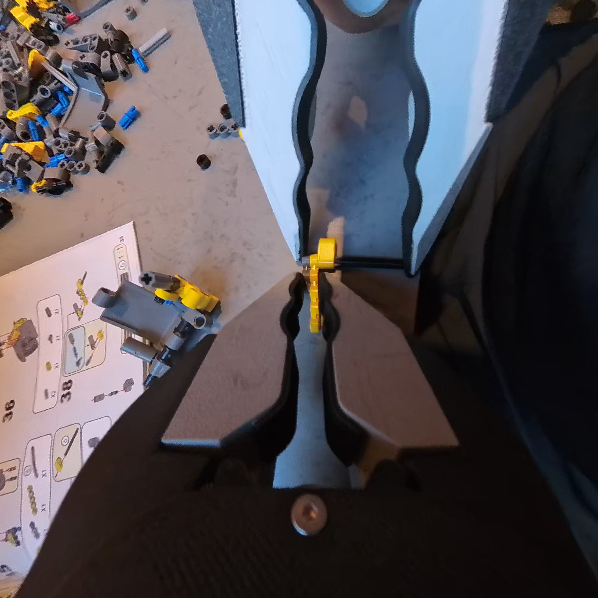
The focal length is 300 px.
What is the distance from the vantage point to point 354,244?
154 millimetres

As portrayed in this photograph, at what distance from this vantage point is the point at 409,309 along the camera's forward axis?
14.0 centimetres

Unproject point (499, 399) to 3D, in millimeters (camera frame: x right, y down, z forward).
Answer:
(143, 72, 204)

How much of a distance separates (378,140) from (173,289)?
0.434ft

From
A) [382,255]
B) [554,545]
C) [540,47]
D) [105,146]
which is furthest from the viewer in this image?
[540,47]

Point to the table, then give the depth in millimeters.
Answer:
(187,198), 188 millimeters

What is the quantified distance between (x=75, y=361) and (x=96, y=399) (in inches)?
1.26

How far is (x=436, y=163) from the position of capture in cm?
10.4

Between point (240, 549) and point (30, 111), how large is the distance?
1.029ft

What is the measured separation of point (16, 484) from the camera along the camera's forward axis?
0.167m

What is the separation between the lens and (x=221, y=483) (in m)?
0.057

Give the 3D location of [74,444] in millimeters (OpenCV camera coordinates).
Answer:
(-117, 77, 163)

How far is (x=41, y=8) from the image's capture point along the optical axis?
0.827 feet

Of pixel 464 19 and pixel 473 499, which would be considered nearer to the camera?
pixel 473 499

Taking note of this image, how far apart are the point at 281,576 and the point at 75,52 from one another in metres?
0.324

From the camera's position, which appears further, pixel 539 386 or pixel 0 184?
pixel 0 184

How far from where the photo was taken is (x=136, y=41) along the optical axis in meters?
0.224

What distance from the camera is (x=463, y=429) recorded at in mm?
65
